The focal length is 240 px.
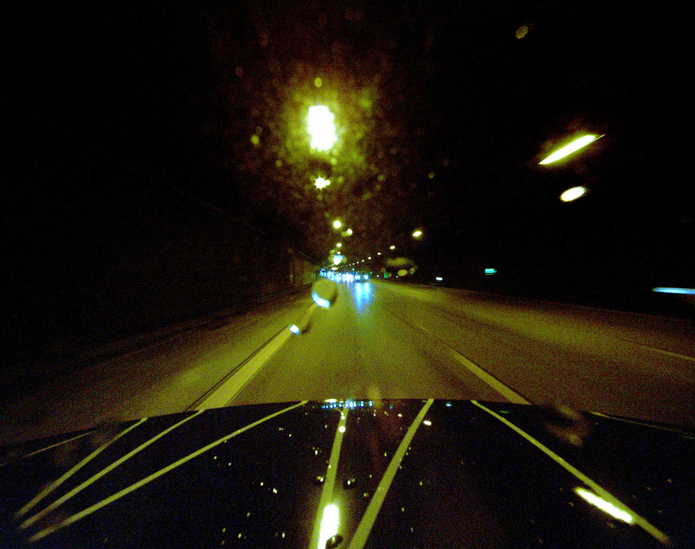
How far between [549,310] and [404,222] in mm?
12177

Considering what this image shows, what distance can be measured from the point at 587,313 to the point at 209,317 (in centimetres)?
1389

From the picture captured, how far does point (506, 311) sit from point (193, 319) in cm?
1175

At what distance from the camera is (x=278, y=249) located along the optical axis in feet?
62.5

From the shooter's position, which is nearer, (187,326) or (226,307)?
(187,326)

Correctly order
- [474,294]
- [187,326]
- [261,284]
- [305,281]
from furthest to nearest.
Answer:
1. [305,281]
2. [474,294]
3. [261,284]
4. [187,326]

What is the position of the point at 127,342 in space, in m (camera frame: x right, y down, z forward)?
(-5.31, 1.58, 5.87)

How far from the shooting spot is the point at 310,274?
38.8 metres

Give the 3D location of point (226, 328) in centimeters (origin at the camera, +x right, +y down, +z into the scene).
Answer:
(-410, 172, 816)

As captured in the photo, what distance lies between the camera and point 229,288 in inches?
431

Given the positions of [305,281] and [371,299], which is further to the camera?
[305,281]

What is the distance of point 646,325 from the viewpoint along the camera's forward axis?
6.66m

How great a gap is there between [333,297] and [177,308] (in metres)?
11.1

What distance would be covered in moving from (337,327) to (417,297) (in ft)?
31.4

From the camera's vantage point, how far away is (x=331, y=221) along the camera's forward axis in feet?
54.5

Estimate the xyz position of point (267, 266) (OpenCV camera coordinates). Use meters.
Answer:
(-5.47, -0.74, 16.38)

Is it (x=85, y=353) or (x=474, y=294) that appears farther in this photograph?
(x=474, y=294)

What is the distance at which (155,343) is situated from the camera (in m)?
5.95

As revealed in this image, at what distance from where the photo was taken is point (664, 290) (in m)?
8.25

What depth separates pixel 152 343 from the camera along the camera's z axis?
5905mm

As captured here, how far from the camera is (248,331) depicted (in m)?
7.57

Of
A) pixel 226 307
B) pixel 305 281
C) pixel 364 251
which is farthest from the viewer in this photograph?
pixel 364 251

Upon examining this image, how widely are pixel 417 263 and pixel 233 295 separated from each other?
2913cm
